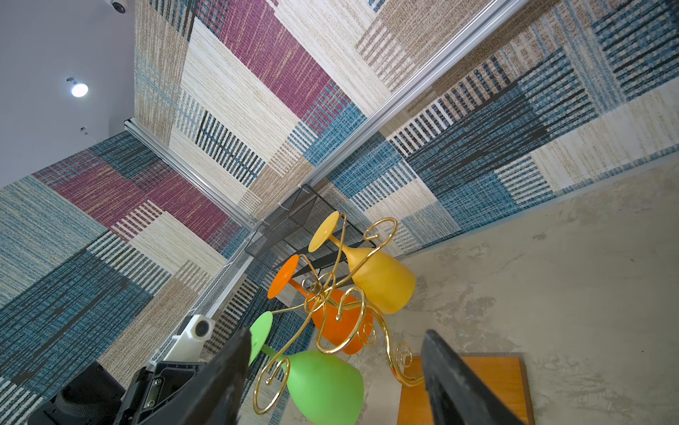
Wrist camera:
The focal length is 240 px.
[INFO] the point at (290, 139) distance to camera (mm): 666
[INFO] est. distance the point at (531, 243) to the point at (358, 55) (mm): 501
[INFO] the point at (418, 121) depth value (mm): 537
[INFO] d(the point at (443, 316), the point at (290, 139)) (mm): 563
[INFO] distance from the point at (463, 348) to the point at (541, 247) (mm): 239
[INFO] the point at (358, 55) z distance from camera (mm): 486
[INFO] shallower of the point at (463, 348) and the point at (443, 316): point at (463, 348)
